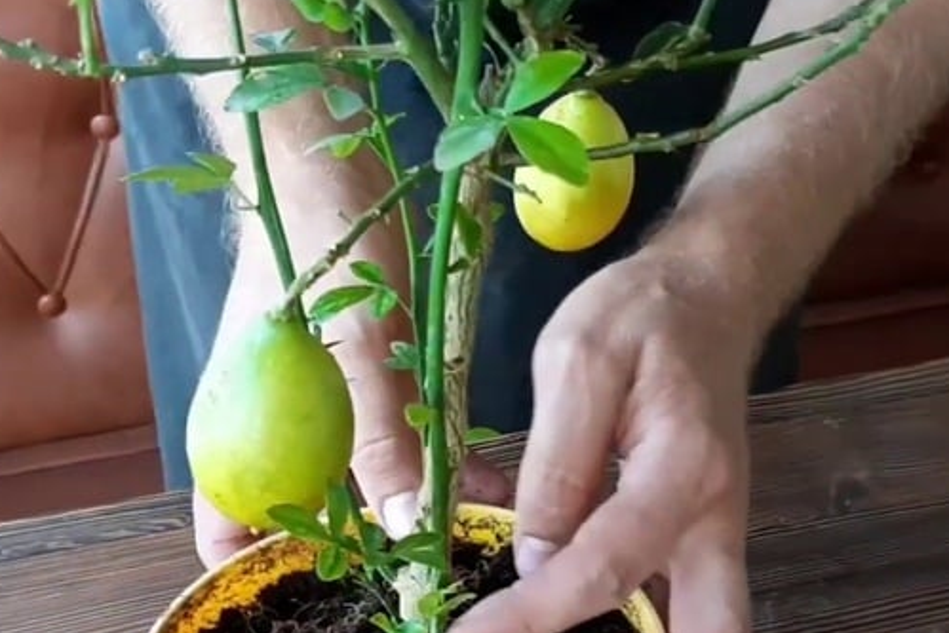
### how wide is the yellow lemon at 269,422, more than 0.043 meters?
Yep.

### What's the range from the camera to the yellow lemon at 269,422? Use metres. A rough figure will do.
0.84 meters.

